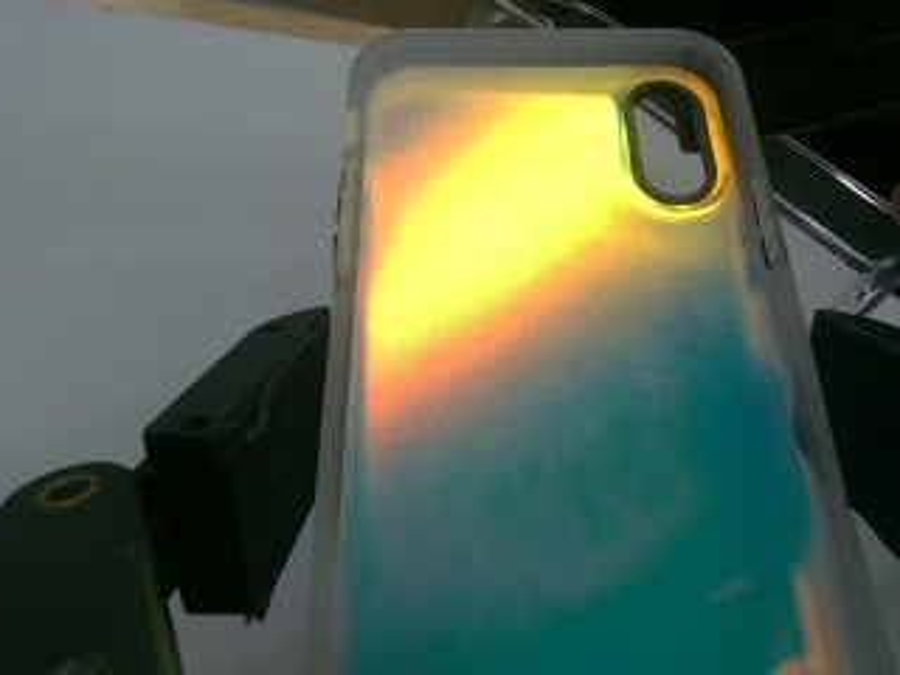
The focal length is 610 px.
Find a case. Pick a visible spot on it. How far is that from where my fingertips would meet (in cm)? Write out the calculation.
Where the fingertips would meet: at (558, 378), depth: about 11.4 cm
Case: at (572, 381), depth: about 8.6 cm
Forward = object depth - fingertip depth = 8.6 - 11.4 = -2.8 cm
Right of the fingertips: about 0.0 cm
Down from the fingertips: about -0.1 cm
Straight-line distance = sqrt(forward^2 + right^2 + down^2) = sqrt((-2.8)^2 + 0.0^2 + (-0.1)^2) = 2.8 cm
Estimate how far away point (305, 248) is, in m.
0.228
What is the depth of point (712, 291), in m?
0.091
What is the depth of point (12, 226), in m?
0.185
